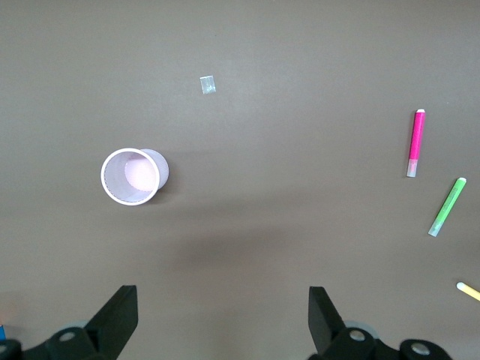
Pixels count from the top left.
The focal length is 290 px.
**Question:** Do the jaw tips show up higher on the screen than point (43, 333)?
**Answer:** Yes

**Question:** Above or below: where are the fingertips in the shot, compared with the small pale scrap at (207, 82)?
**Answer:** Below

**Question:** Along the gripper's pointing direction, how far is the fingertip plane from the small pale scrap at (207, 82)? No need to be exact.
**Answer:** About 0.39 meters

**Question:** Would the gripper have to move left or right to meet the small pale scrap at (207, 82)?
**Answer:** Left

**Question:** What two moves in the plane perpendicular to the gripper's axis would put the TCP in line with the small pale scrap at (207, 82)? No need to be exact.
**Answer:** 0.05 meters left, then 0.21 meters up

